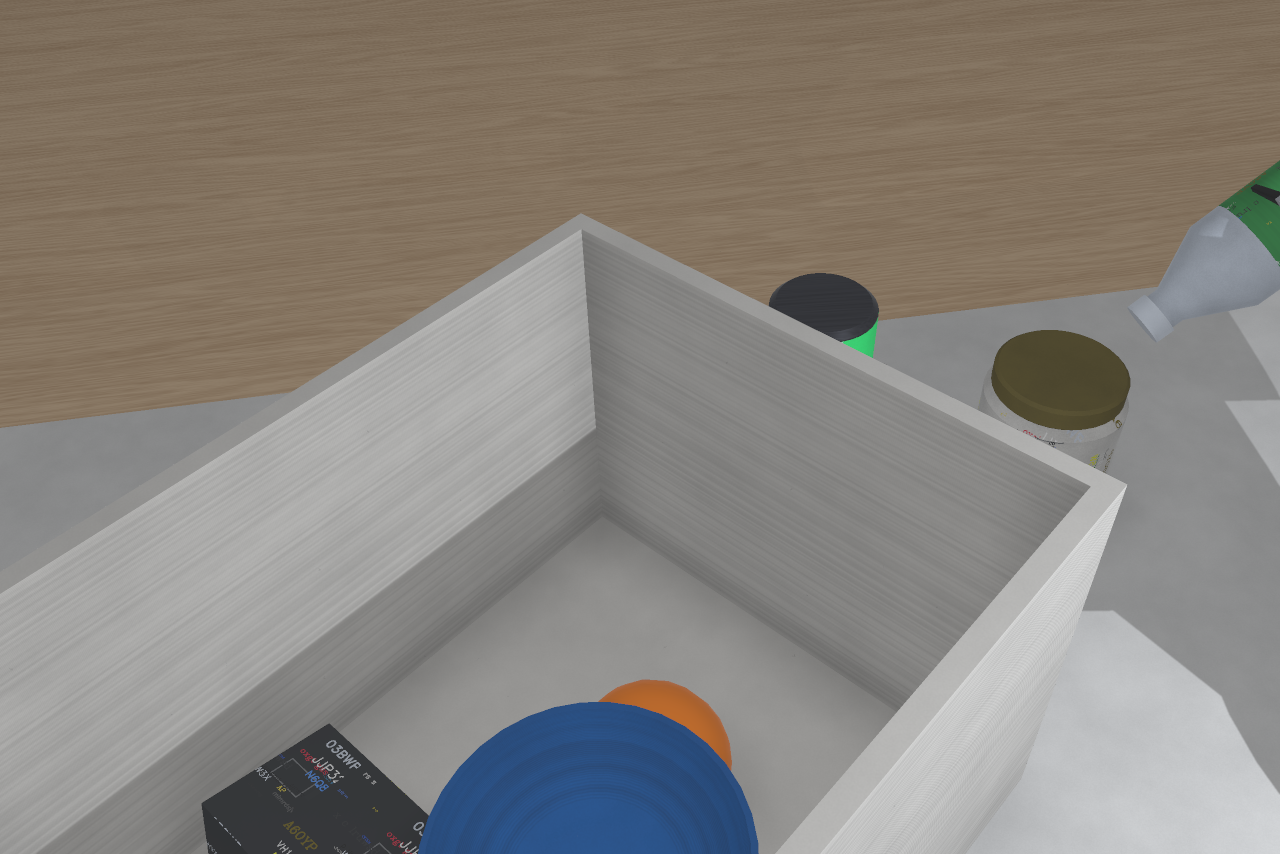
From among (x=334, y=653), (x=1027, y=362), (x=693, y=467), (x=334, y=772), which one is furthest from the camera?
(x=1027, y=362)

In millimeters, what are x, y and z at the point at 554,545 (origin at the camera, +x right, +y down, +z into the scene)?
(-52, 72, 734)

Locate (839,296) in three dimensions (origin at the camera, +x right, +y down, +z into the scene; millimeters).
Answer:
(121, -79, 727)

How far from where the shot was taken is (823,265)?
241.0 cm

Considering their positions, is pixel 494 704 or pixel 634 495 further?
pixel 634 495

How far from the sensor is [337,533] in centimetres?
57.8

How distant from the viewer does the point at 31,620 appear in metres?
0.465

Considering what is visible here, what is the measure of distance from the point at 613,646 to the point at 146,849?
10.23 inches

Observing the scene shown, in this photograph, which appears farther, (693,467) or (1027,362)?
(1027,362)

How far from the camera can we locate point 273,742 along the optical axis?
0.613 m

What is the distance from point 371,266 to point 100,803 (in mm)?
1999

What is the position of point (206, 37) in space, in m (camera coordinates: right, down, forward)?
(-1.168, -1.050, 3.241)

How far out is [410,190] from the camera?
265.6 cm

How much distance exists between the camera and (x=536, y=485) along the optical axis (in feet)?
2.261

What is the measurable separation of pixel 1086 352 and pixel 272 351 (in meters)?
1.816

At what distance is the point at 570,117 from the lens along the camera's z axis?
9.421 ft

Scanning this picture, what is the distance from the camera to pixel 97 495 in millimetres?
793

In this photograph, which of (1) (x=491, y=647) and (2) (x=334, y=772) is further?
(1) (x=491, y=647)

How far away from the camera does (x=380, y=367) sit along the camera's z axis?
548 mm

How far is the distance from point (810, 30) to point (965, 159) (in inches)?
28.21

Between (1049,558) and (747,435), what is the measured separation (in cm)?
19.5

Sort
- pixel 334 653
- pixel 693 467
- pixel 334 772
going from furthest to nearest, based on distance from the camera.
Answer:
pixel 693 467, pixel 334 653, pixel 334 772

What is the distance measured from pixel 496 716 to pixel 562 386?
184 millimetres
